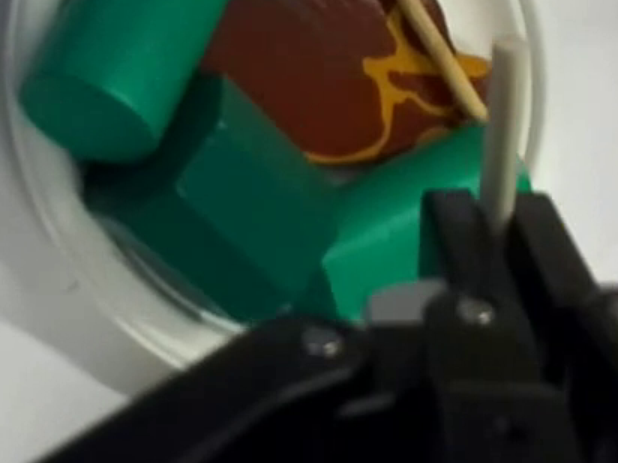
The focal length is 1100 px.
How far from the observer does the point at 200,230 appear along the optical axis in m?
0.219

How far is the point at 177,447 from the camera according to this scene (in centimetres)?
10.4

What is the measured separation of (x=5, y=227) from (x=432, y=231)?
12.1 centimetres

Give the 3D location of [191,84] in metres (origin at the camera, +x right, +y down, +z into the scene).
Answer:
(-0.025, -0.031, 0.231)

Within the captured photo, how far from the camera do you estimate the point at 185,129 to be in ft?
0.734

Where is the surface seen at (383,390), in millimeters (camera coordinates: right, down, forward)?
(8, 17, 124)

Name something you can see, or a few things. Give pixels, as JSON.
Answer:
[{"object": "chopstick", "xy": [506, 110]}]

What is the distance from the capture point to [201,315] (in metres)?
0.251

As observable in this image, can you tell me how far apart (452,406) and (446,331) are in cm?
2.3

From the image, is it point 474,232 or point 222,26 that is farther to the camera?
point 222,26

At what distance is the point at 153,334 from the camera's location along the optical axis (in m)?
0.247

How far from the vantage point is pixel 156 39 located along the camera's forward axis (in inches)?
8.51

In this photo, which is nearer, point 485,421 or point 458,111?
point 485,421

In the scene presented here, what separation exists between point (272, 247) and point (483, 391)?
0.399ft

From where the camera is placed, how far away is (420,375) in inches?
4.93

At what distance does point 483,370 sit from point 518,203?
51mm

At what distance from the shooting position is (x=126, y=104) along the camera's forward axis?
209 millimetres
